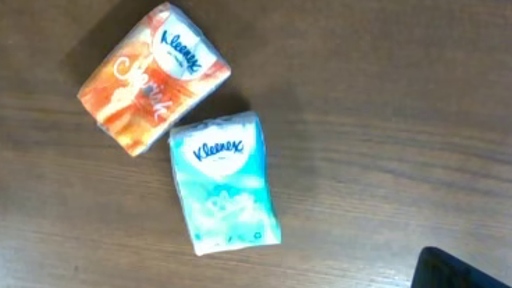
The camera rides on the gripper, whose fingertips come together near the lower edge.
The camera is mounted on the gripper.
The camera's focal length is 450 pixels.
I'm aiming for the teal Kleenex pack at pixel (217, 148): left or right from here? right
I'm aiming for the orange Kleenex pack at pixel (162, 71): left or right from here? left
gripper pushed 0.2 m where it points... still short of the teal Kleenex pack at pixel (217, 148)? no
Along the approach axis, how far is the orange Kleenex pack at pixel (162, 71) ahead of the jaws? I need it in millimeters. about 168 mm
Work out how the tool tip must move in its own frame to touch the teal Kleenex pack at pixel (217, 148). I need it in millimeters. 14 mm to the right / 54 mm down / 148 mm forward
